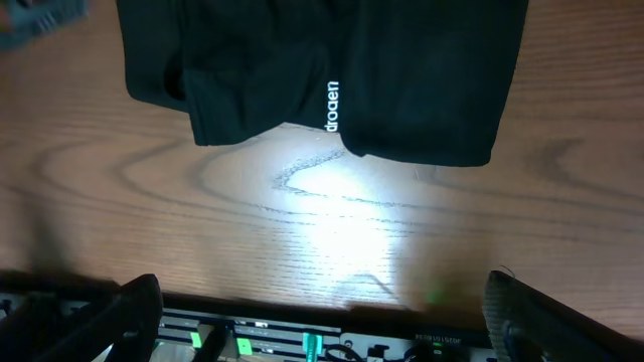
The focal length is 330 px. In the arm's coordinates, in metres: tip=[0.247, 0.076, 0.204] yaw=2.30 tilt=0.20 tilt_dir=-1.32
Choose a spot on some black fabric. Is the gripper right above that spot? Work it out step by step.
Black fabric: pixel (396, 65)
Going straight down, the gripper lands at: (360, 150)
Offset right in the image ≈ 0.024 m
Offset up in the image ≈ 0.064 m
Image right, in the arm's axes = (cos(yaw), sin(yaw)) = (cos(2.30), sin(2.30)) = (-0.666, 0.746)
Image up, in the arm's axes = (-sin(yaw), cos(yaw)) = (-0.746, -0.666)
Move = offset right × image right + offset up × image up = 0.024 × (-0.666, 0.746) + 0.064 × (-0.746, -0.666) = (-0.064, -0.025) m
Target = tip + move = (0.247, 0.076) + (-0.064, -0.025) = (0.183, 0.051) m
Distance to move = √((-0.064)² + (-0.025)²) = 0.069 m
Lined up (within 0.02 m)? 0.069 ≥ 0.02, so no
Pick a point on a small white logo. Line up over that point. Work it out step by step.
Small white logo: pixel (334, 84)
Going straight down, the gripper lands at: (360, 150)
Offset right in the image ≈ -0.023 m
Offset up in the image ≈ 0.050 m
Image right, in the arm's axes = (cos(yaw), sin(yaw)) = (cos(2.30), sin(2.30)) = (-0.666, 0.746)
Image up, in the arm's axes = (-sin(yaw), cos(yaw)) = (-0.746, -0.666)
Move = offset right × image right + offset up × image up = -0.023 × (-0.666, 0.746) + 0.050 × (-0.746, -0.666) = (-0.022, -0.050) m
Target = tip + move = (0.247, 0.076) + (-0.022, -0.050) = (0.225, 0.026) m
Distance to move = √((-0.022)² + (-0.050)²) = 0.055 m
Lined up before the move (within 0.02 m)? 0.055 ≥ 0.02, so no
